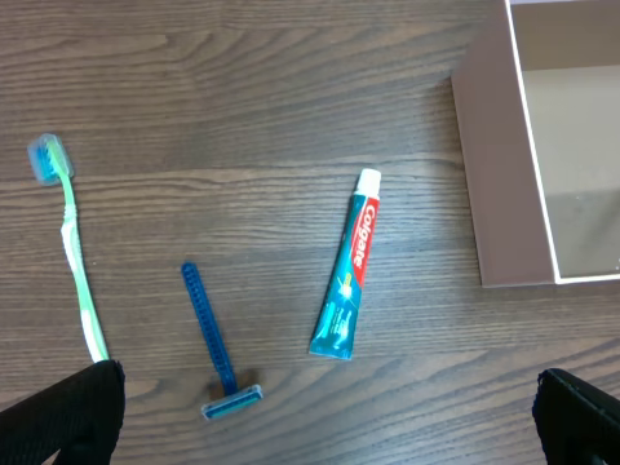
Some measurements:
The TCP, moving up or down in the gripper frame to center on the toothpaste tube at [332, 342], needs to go 13.9 cm down.
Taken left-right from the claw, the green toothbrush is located 21.9 cm to the left.
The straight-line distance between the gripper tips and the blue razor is 22.9 cm.
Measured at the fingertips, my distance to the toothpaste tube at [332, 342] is 22.3 cm.
